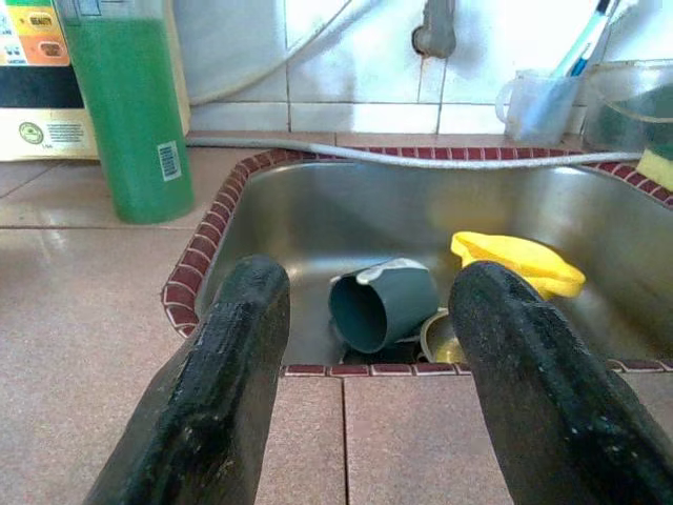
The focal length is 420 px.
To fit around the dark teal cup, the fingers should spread 7.6cm.
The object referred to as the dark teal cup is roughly 11.2cm long.
